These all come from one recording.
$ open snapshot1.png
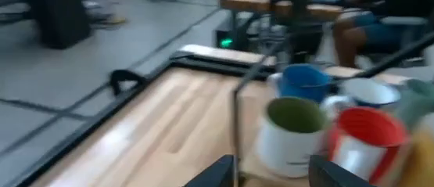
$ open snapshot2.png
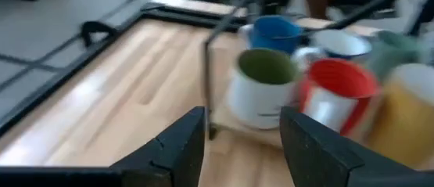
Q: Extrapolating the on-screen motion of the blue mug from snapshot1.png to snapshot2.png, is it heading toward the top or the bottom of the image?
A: the top
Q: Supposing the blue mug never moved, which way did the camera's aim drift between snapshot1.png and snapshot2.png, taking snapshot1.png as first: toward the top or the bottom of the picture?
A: the bottom
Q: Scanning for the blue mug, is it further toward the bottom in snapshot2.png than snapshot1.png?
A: no
